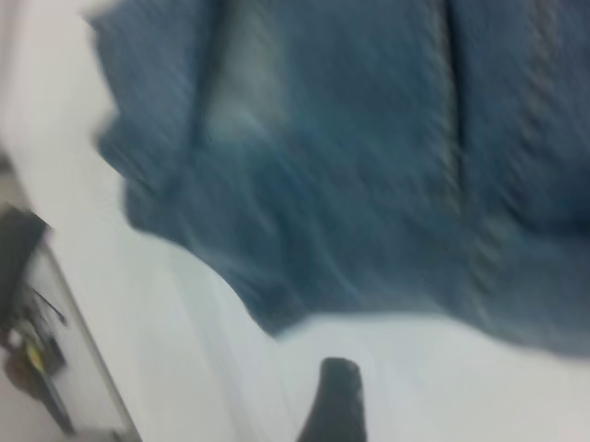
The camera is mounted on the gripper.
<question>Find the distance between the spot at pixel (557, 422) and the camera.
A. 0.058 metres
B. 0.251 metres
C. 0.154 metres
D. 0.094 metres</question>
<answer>B. 0.251 metres</answer>
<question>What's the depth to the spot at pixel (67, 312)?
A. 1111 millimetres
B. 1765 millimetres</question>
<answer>B. 1765 millimetres</answer>
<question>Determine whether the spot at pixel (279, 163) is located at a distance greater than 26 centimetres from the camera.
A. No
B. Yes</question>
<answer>B. Yes</answer>
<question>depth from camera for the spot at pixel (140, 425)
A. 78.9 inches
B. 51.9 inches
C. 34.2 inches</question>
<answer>C. 34.2 inches</answer>
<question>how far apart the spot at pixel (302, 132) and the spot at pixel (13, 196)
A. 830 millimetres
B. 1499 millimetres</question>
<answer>A. 830 millimetres</answer>
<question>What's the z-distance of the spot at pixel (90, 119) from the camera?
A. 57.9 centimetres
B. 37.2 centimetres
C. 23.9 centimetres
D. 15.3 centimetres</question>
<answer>A. 57.9 centimetres</answer>
